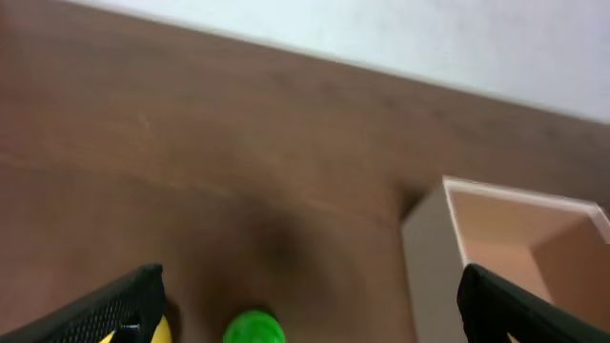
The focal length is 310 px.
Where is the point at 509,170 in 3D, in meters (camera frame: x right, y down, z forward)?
(0.330, -0.004, 0.502)

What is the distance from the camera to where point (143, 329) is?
0.085m

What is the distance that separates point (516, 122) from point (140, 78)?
0.665 meters

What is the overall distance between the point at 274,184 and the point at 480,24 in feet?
1.492

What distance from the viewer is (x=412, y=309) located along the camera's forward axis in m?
0.319

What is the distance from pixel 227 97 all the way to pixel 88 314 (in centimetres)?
43.0

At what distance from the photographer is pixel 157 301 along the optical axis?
0.092 m

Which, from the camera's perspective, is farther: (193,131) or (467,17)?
(467,17)

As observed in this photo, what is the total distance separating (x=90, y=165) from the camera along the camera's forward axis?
1.141 feet

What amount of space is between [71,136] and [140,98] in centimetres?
9.9

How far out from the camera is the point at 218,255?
316 mm

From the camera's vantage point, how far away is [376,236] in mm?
370

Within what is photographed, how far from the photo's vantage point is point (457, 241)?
10.24 inches

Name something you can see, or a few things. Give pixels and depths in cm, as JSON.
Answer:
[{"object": "green toy", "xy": [254, 328], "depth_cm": 25.8}]

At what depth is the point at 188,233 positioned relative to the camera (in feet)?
1.061

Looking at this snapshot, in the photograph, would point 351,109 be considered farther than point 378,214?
Yes

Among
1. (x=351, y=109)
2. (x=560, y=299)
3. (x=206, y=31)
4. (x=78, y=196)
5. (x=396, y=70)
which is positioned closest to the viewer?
(x=78, y=196)

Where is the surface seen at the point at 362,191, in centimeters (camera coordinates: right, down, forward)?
(7.3, 2.6, 40.8)
